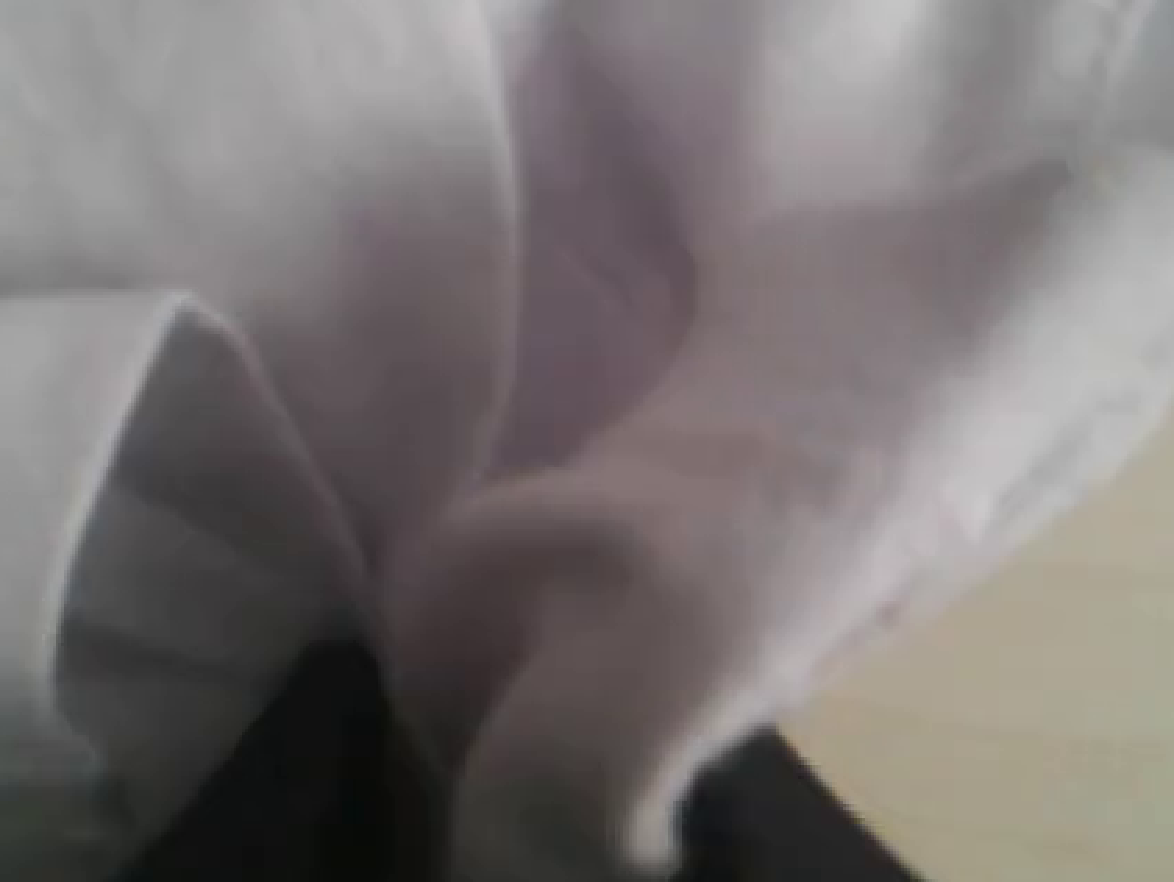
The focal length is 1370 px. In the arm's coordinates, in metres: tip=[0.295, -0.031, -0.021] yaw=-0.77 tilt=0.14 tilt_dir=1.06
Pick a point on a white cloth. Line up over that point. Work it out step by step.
White cloth: at (173, 93)
Going straight down, the gripper lands at: (498, 732)
Error right in the picture ≈ -0.026 m
Error up in the picture ≈ 0.054 m
Picture right, in the arm's axes = (cos(yaw), sin(yaw)) = (cos(-0.77), sin(-0.77)) = (0.718, -0.696)
Picture up, in the arm's axes = (-sin(yaw), cos(yaw)) = (0.696, 0.718)
Move = error right × picture right + error up × picture up = -0.026 × (0.718, -0.696) + 0.054 × (0.696, 0.718) = (0.019, 0.057) m
Target = tip + move = (0.295, -0.031) + (0.019, 0.057) = (0.314, 0.026) m
Distance to move = √(0.019² + 0.057²) = 0.060 m
Lined up already (within 0.02 m)? 0.060 ≥ 0.02, so no
